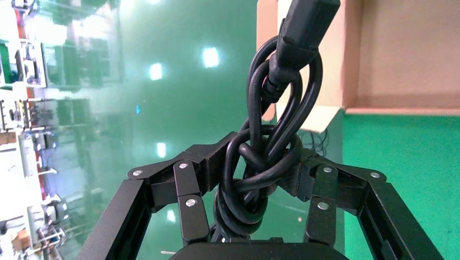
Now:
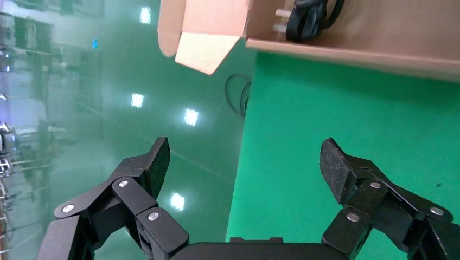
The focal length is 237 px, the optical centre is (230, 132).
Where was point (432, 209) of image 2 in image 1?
on the gripper
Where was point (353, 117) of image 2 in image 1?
[417, 134]
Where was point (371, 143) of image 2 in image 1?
[434, 147]
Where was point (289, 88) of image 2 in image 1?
[365, 123]
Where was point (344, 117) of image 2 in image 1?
[410, 134]
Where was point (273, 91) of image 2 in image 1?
[353, 126]
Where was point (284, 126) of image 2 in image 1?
[367, 147]
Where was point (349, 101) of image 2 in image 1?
[411, 124]
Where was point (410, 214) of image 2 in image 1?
on the gripper
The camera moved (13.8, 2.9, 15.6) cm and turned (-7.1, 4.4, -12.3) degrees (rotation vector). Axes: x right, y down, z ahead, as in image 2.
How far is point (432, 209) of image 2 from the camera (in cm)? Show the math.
Match in image 1: it moves with the camera, so can't triangulate
Depth ≈ 9.3 cm
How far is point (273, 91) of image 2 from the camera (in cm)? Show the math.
Match in image 1: (353, 126)
Lens distortion: small
With the camera's turn undone = (353, 126) rotated by (7.1, -4.4, 12.3) degrees = (333, 121)
Shift in x = 333 - 273 = 60 px
Pixels from centre = 333 - 230 = 103 px
Depth = (focal length · move right - pixels from centre · move ahead) / shift = (237 · 13.8 - 103 · 15.6) / 60 = (3270.6 - 1606.8) / 60 = 1663.8 / 60 = 27.7 cm
